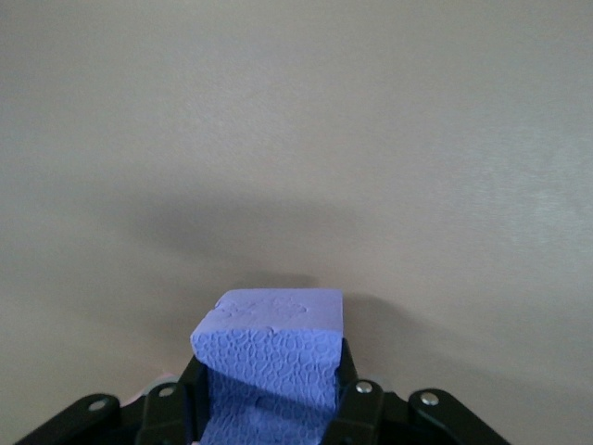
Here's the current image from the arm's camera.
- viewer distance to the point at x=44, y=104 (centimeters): 25.8
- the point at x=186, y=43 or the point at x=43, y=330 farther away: point at x=43, y=330
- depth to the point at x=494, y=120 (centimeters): 19.1
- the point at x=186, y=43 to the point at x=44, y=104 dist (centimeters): 11.9
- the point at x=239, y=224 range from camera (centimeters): 22.9
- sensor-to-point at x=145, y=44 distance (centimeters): 23.7
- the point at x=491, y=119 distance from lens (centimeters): 19.1
